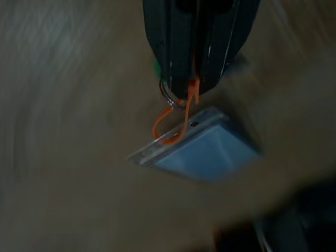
Query: The point at (72, 6) is it farther from camera than the point at (210, 68)? (Y/N)
Result: Y
Query: how far away is the point at (187, 32) from the camera in this shot
Tell me briefly.
Result: Somewhere near 0.068 meters.
Query: How far is the point at (187, 32) away from the point at (234, 152)? Tell me briefly.
Result: Approximately 0.148 meters.
Query: How much distance separates the camera from the point at (128, 83)? Tell me briefly.
Result: Around 0.137 meters.
Query: depth of the point at (152, 3)
Tell me briefly.
Result: I'd say 0.066 meters.
